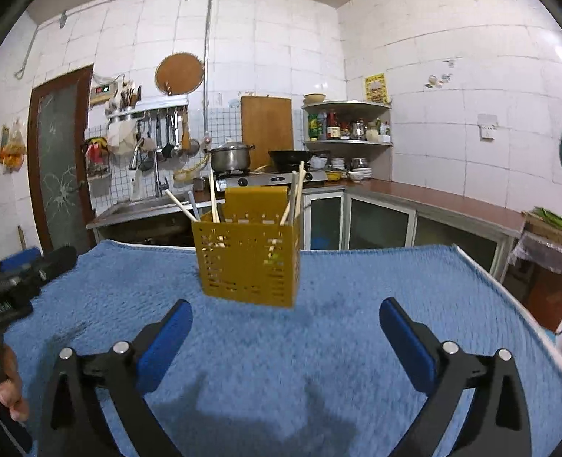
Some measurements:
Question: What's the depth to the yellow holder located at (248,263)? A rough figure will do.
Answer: Approx. 0.3 m.

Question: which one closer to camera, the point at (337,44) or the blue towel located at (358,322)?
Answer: The blue towel located at (358,322).

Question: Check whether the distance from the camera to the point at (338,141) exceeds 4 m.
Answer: No.

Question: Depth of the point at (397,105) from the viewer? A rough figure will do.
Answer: Approx. 1.4 m.

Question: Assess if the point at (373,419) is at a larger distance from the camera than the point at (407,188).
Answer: No.

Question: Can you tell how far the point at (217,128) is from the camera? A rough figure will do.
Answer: Approx. 1.5 m.

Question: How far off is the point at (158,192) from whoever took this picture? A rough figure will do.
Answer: Approx. 1.3 m.

